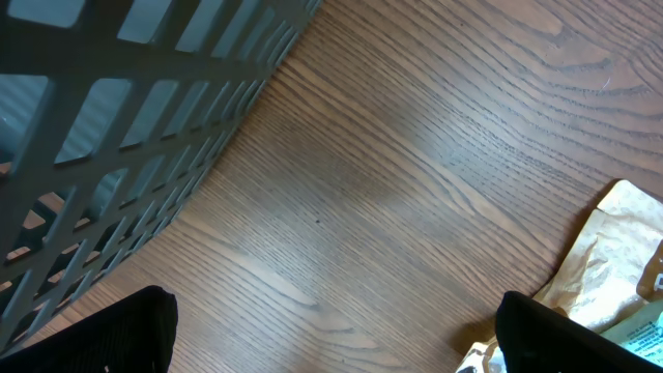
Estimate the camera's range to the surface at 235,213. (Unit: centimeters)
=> Maybe 29.6 cm.
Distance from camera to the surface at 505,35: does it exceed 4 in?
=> yes
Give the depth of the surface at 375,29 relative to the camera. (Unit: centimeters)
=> Somewhere near 24.3 cm.
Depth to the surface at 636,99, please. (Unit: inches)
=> 9.0 in, roughly.
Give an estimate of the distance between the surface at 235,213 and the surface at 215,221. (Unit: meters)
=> It comes to 0.021 m.
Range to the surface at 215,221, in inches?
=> 11.8 in from the camera.
